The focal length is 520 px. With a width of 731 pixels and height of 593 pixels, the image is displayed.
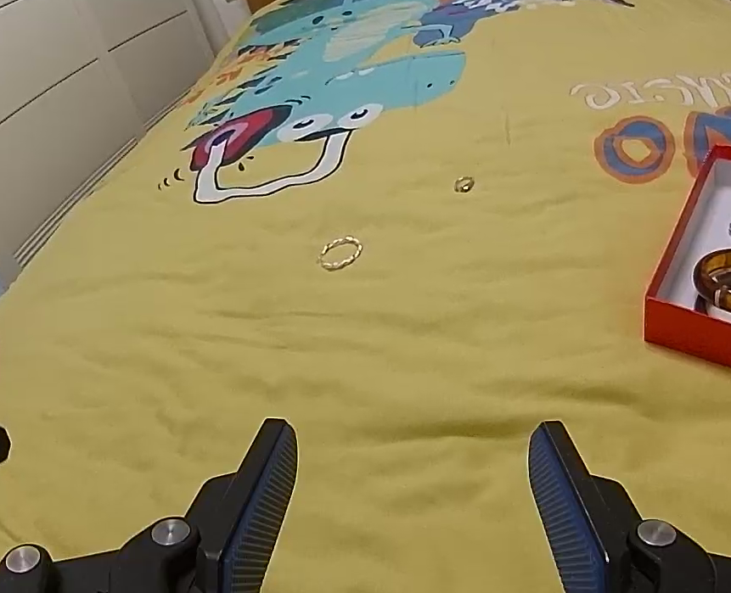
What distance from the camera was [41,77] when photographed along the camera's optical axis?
3.863 ft

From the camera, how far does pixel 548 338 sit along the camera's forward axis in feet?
1.04

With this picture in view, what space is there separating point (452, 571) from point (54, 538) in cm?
31.4

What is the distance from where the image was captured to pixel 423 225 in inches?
17.72

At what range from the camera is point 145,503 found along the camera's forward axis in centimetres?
33.5

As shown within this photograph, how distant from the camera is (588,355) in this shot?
296 mm

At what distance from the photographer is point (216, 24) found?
1.95m

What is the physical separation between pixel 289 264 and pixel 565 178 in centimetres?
26.0

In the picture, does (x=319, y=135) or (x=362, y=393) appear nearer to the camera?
(x=362, y=393)

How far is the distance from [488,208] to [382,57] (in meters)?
0.61

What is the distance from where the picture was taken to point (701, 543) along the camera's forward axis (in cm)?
18.2

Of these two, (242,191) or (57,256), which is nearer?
(242,191)

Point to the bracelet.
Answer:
(339, 254)

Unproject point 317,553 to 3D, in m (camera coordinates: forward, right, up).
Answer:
(0.261, -0.028, -0.140)

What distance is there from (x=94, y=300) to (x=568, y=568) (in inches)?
24.60

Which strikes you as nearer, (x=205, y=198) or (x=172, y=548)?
(x=172, y=548)

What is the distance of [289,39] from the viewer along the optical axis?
1342 millimetres

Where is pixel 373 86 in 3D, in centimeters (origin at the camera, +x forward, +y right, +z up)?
(77.4, 0.9, 32.7)
